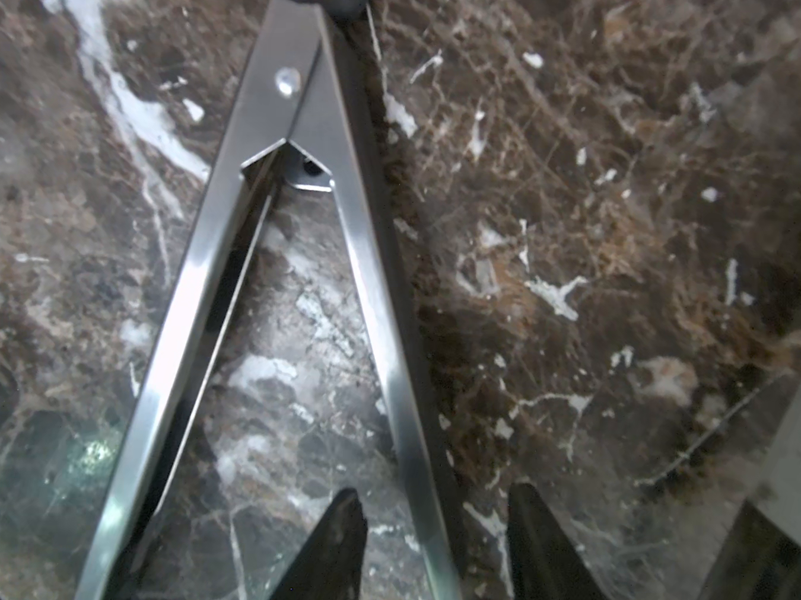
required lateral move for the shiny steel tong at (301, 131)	left
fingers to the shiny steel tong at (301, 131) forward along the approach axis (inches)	0.9
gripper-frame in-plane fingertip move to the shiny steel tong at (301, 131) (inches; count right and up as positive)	[-1.1, 3.0]
